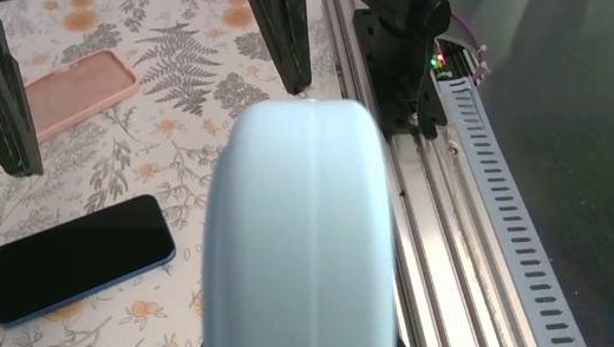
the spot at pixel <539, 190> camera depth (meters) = 0.507
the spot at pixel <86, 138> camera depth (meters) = 0.507
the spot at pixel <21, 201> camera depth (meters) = 0.461
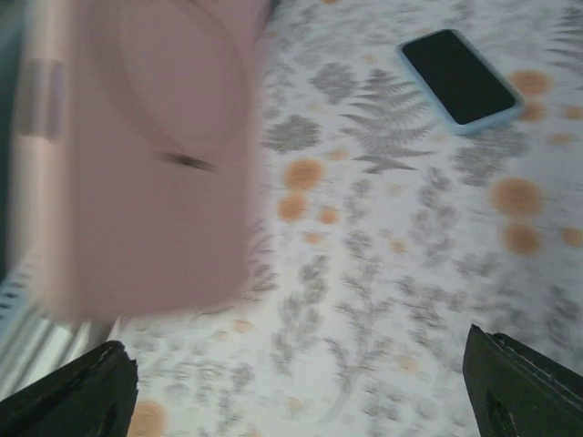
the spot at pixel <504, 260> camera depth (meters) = 0.306
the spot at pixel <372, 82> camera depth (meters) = 0.446
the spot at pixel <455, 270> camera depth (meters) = 0.310
